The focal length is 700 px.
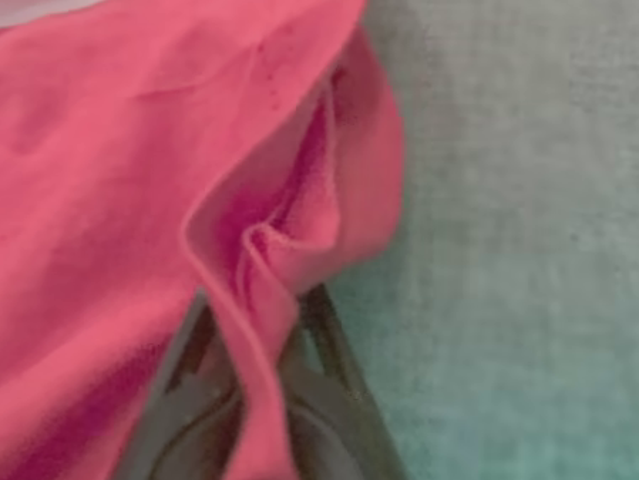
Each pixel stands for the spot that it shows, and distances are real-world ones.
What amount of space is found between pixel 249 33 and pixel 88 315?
5.4 centimetres

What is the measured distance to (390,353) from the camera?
102 mm

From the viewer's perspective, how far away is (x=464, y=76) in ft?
0.438

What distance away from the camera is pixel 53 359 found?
0.093 meters

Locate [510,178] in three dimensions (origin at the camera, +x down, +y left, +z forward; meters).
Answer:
(-0.010, -0.031, 0.117)

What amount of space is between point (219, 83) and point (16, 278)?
0.044m

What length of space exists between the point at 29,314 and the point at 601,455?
0.078 meters

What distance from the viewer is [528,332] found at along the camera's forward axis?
102 millimetres

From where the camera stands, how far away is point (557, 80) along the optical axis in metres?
0.129

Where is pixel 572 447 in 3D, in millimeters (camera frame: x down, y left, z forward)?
(26, -32, 92)

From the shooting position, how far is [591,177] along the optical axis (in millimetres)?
116

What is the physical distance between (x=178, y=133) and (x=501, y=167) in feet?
0.175

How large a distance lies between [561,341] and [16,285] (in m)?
0.077

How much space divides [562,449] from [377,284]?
0.034 m

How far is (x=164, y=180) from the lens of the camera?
106 millimetres

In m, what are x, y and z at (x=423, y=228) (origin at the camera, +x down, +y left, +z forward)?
(-0.002, -0.016, 0.114)

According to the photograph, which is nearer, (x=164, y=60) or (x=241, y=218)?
(x=241, y=218)

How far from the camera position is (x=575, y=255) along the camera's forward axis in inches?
4.23

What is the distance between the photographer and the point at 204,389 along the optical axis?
0.078m
